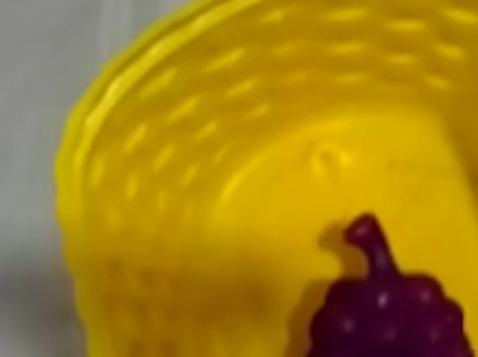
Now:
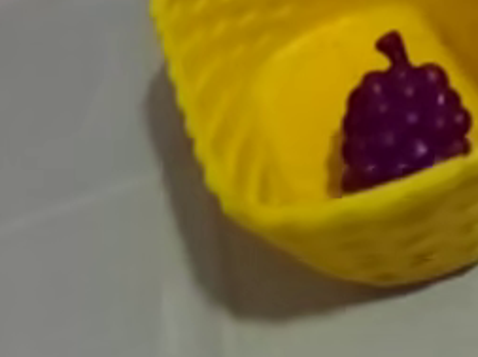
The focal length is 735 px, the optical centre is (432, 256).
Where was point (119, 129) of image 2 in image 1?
[38, 229]
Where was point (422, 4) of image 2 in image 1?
[449, 119]
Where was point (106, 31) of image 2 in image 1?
[24, 56]
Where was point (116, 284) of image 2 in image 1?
out of view
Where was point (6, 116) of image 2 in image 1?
out of view
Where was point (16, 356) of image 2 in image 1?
out of view
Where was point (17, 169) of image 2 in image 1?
out of view
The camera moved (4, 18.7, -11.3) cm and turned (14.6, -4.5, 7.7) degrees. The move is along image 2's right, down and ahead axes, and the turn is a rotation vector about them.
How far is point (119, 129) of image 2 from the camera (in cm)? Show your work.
Same point in image 1: (38, 229)
Lens distortion: too large to triangulate
Estimated depth ≈ 46.1 cm
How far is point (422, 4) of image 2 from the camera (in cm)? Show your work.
Same point in image 1: (449, 119)
Lens distortion: too large to triangulate
Estimated depth ≈ 46.3 cm
